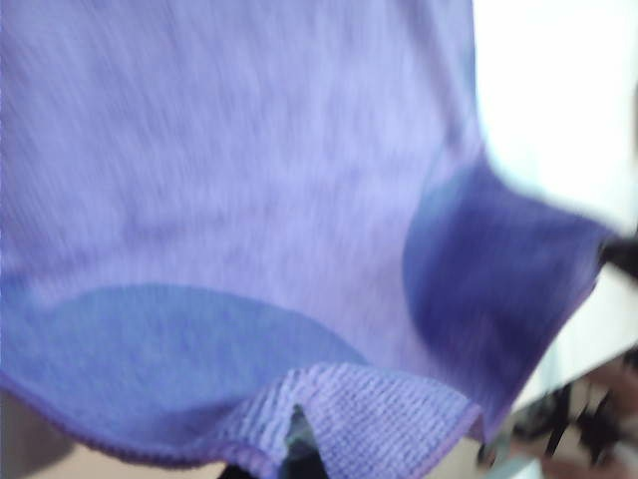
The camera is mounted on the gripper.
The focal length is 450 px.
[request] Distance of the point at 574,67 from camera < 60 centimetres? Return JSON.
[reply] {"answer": true}
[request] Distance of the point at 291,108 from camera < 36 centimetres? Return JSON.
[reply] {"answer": true}
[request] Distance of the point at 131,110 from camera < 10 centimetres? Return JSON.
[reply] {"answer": false}
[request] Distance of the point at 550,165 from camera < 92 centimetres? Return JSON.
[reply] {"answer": true}
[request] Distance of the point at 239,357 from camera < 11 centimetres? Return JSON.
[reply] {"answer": false}
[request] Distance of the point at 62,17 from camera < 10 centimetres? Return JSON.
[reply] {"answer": false}
